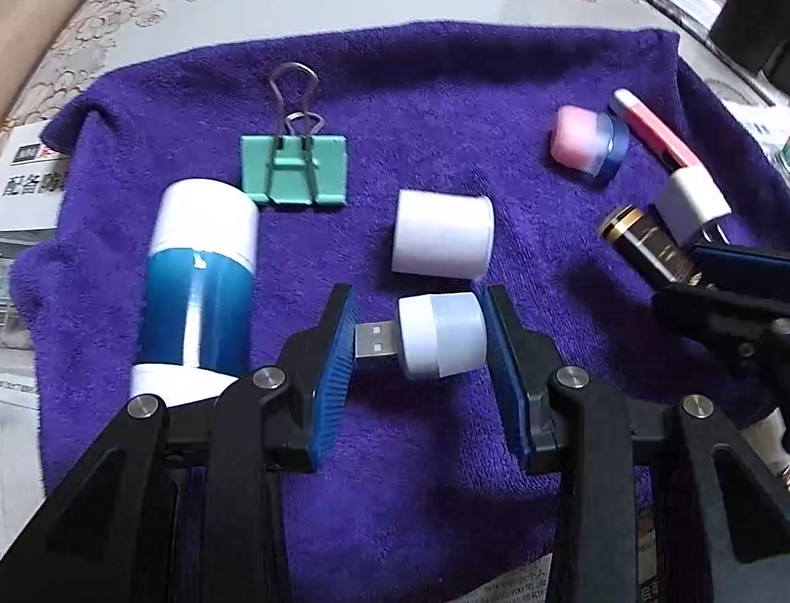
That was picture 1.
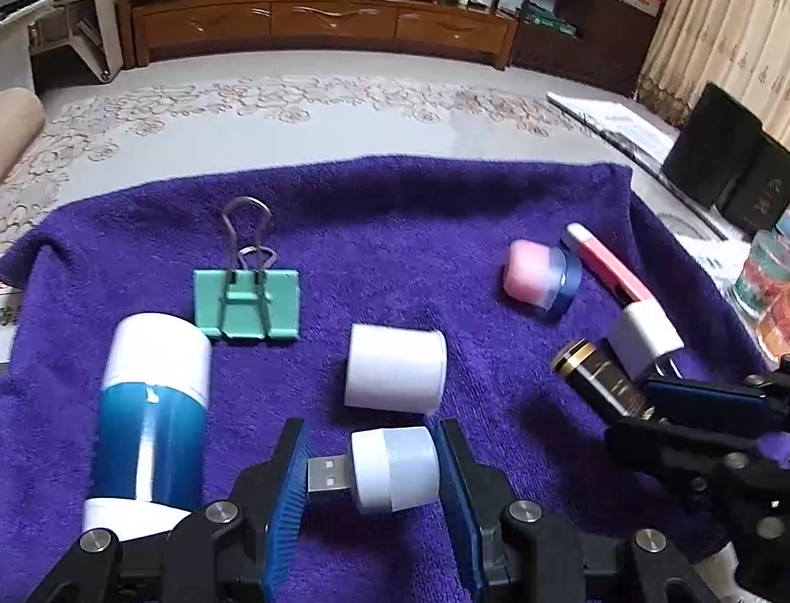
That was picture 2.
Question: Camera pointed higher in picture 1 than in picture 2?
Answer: No.

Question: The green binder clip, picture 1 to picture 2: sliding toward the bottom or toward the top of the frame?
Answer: Toward the bottom.

